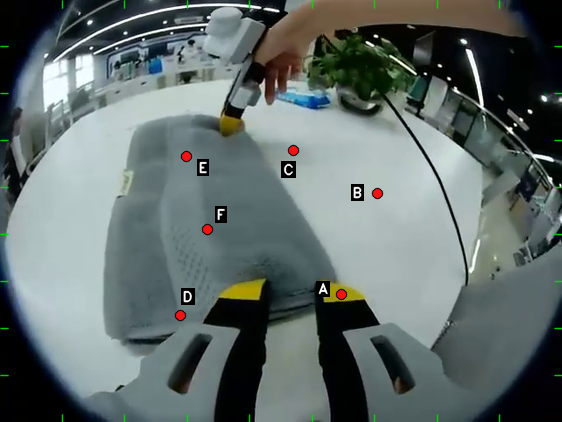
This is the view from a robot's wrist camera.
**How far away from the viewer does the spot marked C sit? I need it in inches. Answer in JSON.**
{"estimate_in": 11.2}

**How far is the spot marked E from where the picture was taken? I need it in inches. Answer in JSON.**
{"estimate_in": 7.7}

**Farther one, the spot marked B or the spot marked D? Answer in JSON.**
{"estimate": "spot marked B"}

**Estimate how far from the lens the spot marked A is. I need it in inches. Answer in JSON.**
{"estimate_in": 3.7}

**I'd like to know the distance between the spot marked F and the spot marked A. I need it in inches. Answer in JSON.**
{"estimate_in": 4.2}

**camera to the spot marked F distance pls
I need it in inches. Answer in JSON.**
{"estimate_in": 5.3}

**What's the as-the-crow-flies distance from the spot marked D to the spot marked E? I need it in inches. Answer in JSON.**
{"estimate_in": 6.9}

